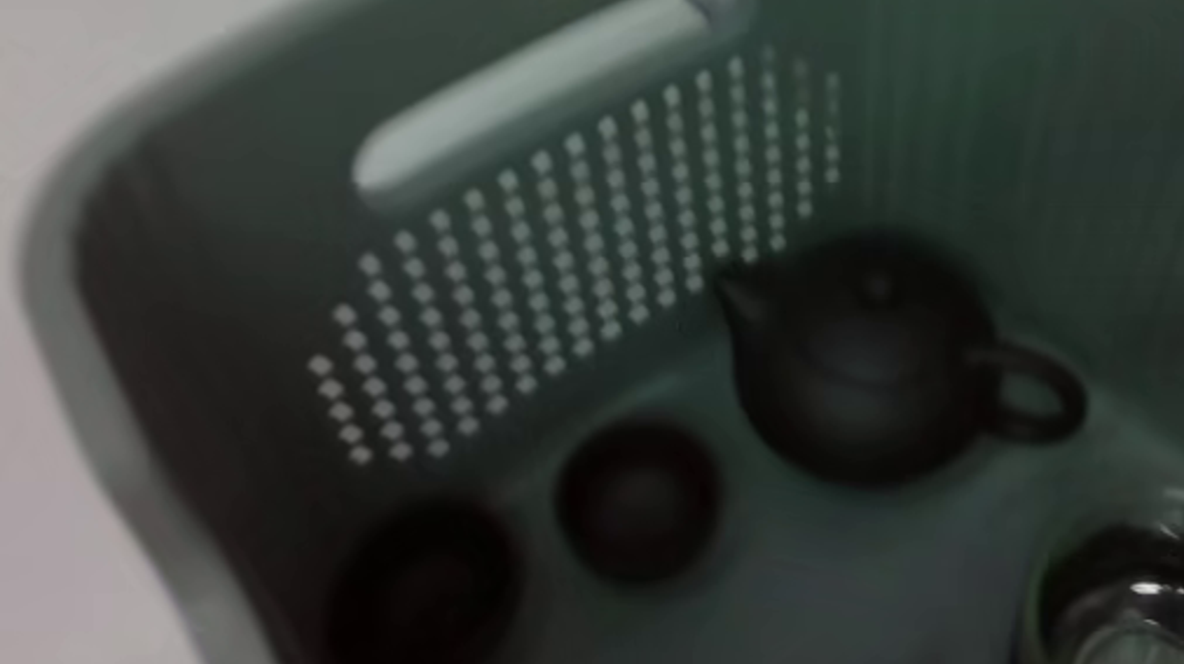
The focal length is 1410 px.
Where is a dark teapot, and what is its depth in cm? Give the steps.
Location: (871, 361)
Edge pixels: (873, 234), (930, 470)
Apparent span = sqrt((930 - 873)^2 + (470 - 234)^2) = 243 px
True span ≈ 7.6 cm
Distance = focal length * true span / apparent span = 1410 * 7.6 / 243 = 44.1 cm
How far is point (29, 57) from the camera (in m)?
0.580
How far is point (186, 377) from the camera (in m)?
0.299
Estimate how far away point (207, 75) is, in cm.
29.4
